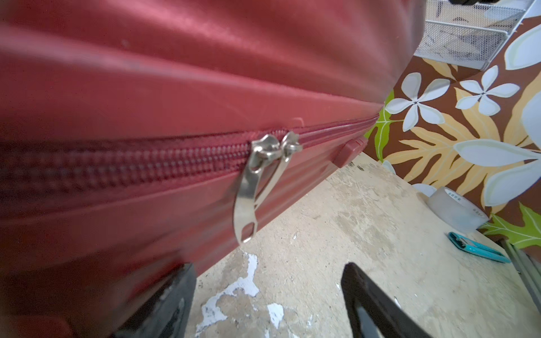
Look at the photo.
point (441, 231) z distance from camera	37.4 centimetres
nearer item, point (352, 317) vs point (445, 102)	Point (352, 317)
measured distance point (491, 317) to point (441, 231)	15.8 centimetres
point (257, 259) camera range	17.7 centimetres
estimated depth of point (491, 317)	24.1 centimetres
farther object (point (389, 244) | point (376, 42))	Point (389, 244)
